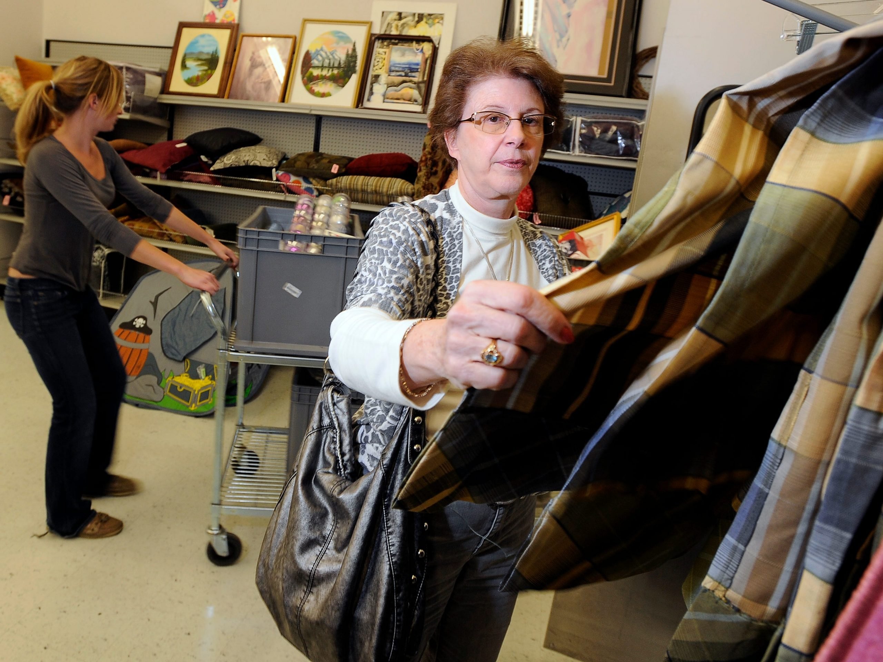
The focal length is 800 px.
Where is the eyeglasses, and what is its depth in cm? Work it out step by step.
Location: (503, 121)
Opposite edges: (461, 119), (554, 125)
Apparent size = √((554 − 461)² + (125 − 119)²) = 93 px
Real size ≈ 14.4 cm
Depth = focal length × real size / apparent size = 800 × 14.4 / 93 = 123.9 cm
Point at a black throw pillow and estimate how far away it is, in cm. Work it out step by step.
Location: (221, 141)
Opposite edges: (184, 141), (262, 139)
Apparent size = √((262 − 184)² + (141 − 139)²) = 78 px
Real size ≈ 30.7 cm
Depth = focal length × real size / apparent size = 800 × 30.7 / 78 = 314.9 cm
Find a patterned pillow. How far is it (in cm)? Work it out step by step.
Location: (372, 188)
Opposite edges: (328, 185), (413, 191)
Apparent size = √((413 − 328)² + (191 − 185)²) = 85 px
Real size ≈ 29.8 cm
Depth = focal length × real size / apparent size = 800 × 29.8 / 85 = 280.5 cm
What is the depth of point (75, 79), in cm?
184.3
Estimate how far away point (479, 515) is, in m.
1.209
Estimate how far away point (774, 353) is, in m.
0.832
